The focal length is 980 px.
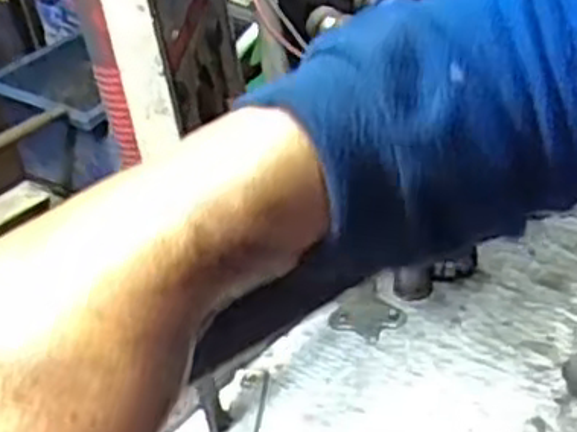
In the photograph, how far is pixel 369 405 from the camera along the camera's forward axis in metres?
0.74

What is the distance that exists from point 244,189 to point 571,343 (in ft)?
1.82

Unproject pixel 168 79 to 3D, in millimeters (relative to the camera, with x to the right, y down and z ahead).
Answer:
(-59, -68, 493)

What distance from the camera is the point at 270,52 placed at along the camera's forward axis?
0.69 meters

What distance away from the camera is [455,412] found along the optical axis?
0.72m

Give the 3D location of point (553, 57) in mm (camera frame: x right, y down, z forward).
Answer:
(82, -49, 293)

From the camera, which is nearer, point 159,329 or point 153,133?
point 159,329

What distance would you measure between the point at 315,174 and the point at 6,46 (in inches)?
65.64

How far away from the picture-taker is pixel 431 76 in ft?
0.94

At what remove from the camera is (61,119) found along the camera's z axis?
106.9 centimetres

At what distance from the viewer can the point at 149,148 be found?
0.52 m

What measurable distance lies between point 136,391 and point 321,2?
0.46 metres

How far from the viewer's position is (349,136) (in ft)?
0.92

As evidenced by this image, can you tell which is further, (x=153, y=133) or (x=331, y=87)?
(x=153, y=133)

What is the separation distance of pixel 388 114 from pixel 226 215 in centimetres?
5.5

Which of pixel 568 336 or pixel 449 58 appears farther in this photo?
pixel 568 336

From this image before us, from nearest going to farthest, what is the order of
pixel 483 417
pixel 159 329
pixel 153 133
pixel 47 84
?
pixel 159 329, pixel 153 133, pixel 483 417, pixel 47 84

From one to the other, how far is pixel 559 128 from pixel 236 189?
10.1 centimetres

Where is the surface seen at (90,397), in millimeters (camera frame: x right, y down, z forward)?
(-51, 47, 267)

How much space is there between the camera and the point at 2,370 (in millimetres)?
266

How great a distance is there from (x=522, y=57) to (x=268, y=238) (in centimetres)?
9.5

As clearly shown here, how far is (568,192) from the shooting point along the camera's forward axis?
323mm

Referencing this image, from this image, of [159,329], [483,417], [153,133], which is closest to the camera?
[159,329]
